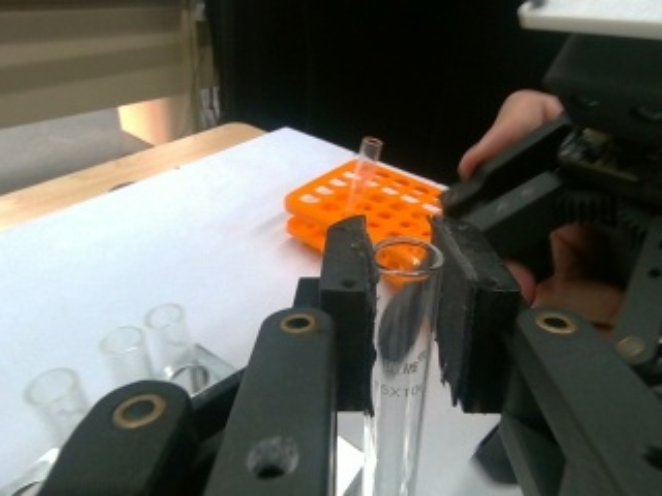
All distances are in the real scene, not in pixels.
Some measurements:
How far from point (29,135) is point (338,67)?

158.4 cm

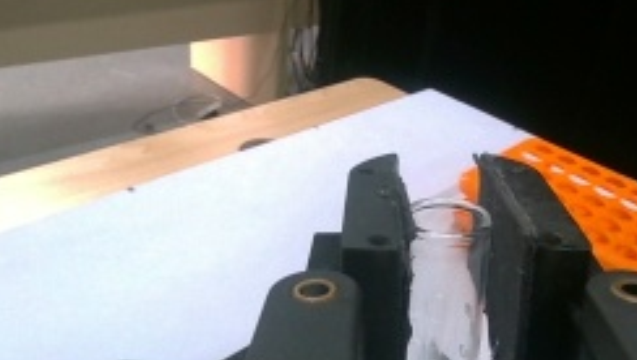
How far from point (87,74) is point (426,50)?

139.1 cm

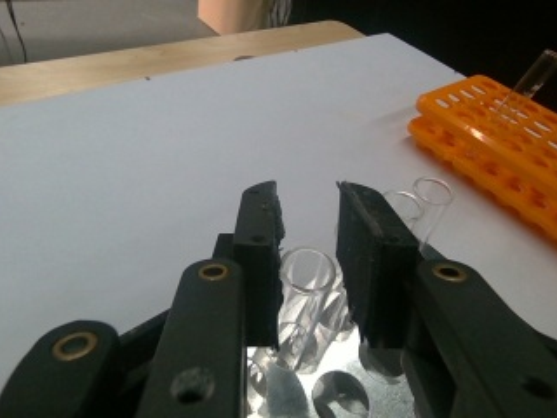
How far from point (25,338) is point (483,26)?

120.2 cm

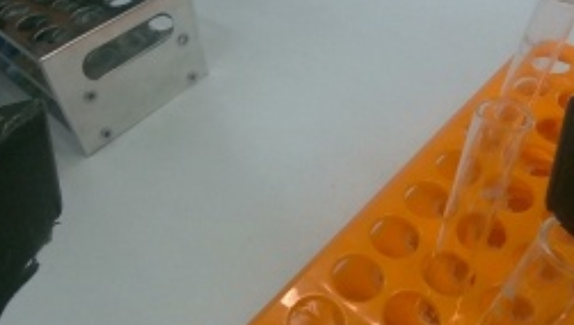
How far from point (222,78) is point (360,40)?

10.4 cm

